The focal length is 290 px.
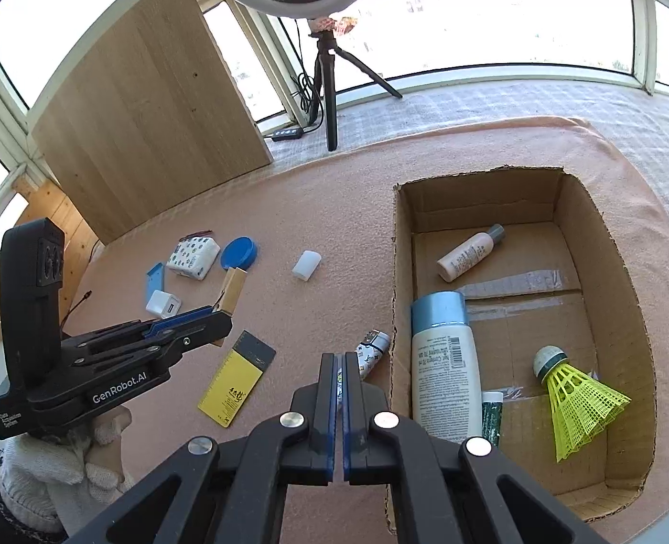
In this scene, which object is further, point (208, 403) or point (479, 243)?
point (208, 403)

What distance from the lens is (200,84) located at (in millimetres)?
373

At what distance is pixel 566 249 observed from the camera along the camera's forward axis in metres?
0.209

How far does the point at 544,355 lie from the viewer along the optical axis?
0.159 meters

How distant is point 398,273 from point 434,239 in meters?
0.090

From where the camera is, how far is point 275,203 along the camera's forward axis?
400 mm

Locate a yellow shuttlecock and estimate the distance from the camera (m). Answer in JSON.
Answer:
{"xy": [576, 397], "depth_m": 0.119}

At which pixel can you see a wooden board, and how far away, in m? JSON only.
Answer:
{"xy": [145, 111], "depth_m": 0.394}

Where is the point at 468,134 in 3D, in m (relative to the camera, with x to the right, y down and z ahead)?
(0.186, -0.195, 0.352)

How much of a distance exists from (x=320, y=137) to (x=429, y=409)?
456 mm

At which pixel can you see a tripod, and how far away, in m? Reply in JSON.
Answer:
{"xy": [330, 92], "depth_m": 0.391}

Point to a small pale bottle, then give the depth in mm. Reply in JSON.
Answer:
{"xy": [469, 251], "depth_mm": 226}

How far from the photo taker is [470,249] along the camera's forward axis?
0.226 metres

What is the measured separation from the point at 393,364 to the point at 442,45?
0.597 meters

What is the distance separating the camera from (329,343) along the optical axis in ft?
0.832

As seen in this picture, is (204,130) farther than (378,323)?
Yes

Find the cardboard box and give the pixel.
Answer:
(624, 288)

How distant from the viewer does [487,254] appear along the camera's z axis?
236 millimetres

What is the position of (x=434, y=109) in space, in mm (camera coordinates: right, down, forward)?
(166, -275, 421)

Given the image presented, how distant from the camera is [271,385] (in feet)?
0.820

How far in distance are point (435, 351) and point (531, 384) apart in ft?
0.271

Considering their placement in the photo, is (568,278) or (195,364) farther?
(195,364)

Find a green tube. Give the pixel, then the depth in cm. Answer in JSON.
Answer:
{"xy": [491, 414], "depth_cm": 15.5}
